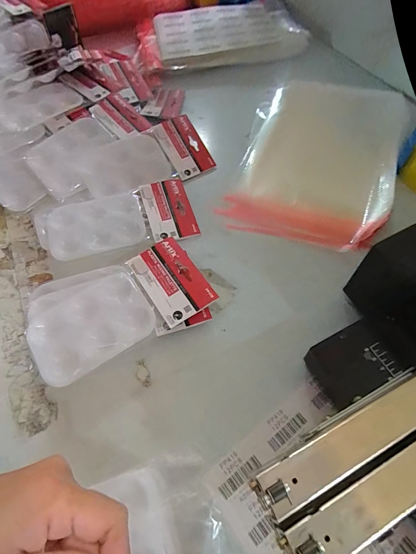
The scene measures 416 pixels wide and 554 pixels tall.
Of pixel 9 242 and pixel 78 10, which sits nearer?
pixel 9 242

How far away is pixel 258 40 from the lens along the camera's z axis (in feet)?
1.916

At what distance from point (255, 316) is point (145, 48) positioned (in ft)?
1.999

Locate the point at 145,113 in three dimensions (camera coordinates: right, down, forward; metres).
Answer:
(-0.108, -0.286, 0.536)

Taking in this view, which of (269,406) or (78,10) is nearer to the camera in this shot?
(269,406)

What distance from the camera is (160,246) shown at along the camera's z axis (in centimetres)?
36.9

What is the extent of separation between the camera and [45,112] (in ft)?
1.502

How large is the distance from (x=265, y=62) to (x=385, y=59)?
0.213 meters

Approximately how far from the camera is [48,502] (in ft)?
0.492

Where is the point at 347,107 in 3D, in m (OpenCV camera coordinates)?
(0.246, -0.298, 0.541)

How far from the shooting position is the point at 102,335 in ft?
1.048

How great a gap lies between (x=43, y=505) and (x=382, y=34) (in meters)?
0.768

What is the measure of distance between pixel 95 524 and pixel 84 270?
0.286m

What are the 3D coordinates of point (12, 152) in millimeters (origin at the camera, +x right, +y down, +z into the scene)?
(-279, -178, 441)

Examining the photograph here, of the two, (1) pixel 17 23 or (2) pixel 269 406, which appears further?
(1) pixel 17 23

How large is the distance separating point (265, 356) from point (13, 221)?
40.4 cm

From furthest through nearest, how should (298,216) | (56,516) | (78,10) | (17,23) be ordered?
(78,10) → (17,23) → (298,216) → (56,516)

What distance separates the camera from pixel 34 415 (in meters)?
0.317

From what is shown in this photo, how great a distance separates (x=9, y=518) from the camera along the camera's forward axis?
0.144 meters

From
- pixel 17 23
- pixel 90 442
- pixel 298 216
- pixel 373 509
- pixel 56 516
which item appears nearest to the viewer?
pixel 56 516

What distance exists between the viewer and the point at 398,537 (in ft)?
0.837

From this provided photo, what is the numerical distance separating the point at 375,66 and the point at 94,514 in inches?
29.72

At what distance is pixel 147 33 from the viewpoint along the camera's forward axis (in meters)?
0.656
